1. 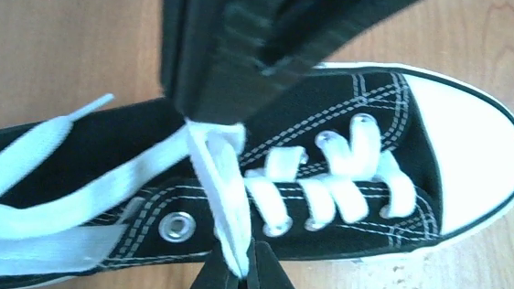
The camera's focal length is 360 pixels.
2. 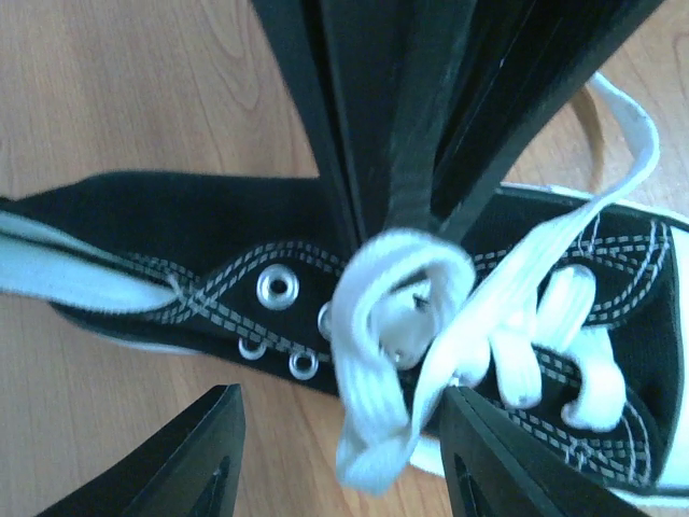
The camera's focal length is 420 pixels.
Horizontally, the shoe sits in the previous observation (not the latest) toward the left.
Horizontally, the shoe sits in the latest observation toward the left.
